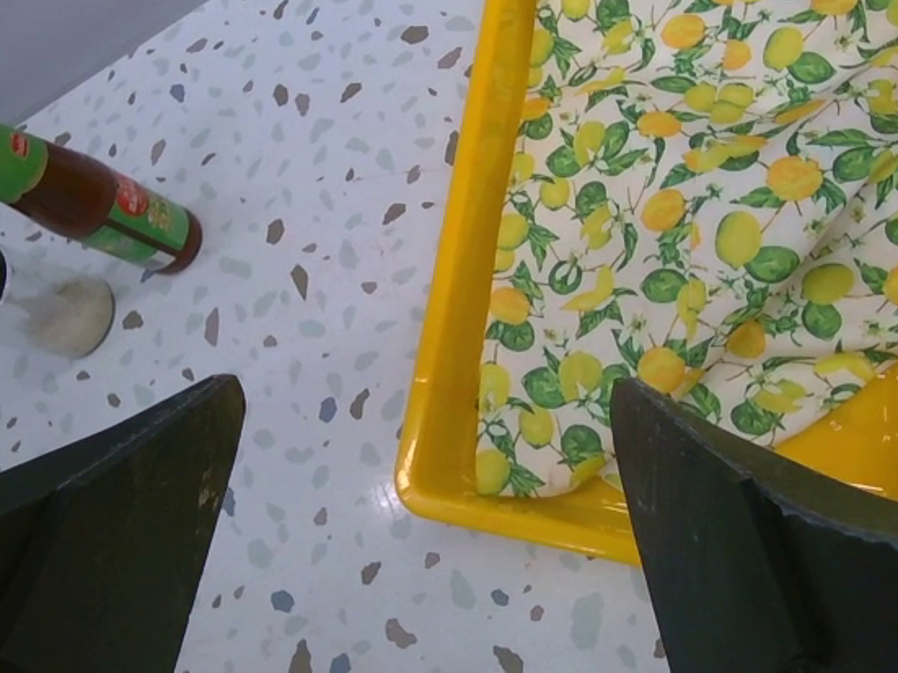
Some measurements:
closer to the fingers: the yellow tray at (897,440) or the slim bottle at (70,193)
Closest is the yellow tray.

